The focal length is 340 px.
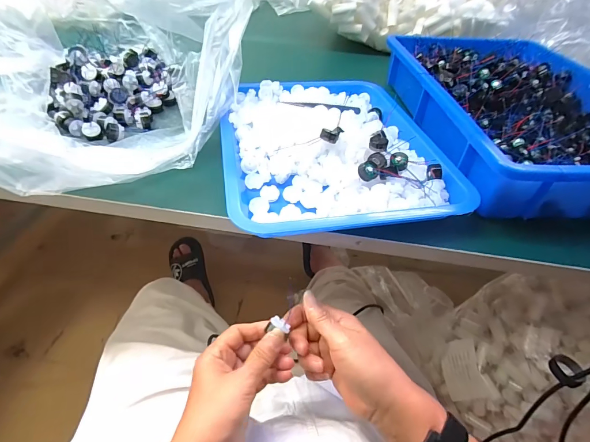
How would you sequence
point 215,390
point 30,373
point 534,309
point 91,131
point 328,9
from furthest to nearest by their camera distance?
1. point 30,373
2. point 328,9
3. point 534,309
4. point 91,131
5. point 215,390

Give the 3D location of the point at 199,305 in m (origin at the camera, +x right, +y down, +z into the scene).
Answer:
(-0.161, 0.143, 0.568)

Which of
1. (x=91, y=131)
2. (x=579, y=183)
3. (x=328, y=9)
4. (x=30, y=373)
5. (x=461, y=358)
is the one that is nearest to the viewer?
(x=579, y=183)

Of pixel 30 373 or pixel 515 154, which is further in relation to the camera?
pixel 30 373

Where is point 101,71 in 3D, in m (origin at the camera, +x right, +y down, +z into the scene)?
(-0.284, -0.221, 0.496)

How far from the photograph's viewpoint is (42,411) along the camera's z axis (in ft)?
2.87

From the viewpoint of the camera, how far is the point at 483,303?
62.6 centimetres

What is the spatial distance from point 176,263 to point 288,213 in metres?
0.74

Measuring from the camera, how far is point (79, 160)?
13.52 inches

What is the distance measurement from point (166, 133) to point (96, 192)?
0.349 feet

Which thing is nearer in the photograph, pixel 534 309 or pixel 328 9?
pixel 534 309

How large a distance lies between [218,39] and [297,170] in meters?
0.20

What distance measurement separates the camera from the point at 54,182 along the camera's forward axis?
36.4 cm

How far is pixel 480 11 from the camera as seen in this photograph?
60.8cm

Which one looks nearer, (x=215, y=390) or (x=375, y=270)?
(x=215, y=390)

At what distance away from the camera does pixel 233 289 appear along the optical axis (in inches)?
43.62

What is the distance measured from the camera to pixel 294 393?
400mm

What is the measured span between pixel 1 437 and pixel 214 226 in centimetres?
93.7

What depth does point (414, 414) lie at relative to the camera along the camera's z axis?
0.925ft

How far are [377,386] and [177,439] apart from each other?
164mm

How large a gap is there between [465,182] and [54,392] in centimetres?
110.0

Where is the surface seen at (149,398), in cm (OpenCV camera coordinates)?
(-17.5, 21.4, 40.6)

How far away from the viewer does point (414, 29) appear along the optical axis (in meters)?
0.67
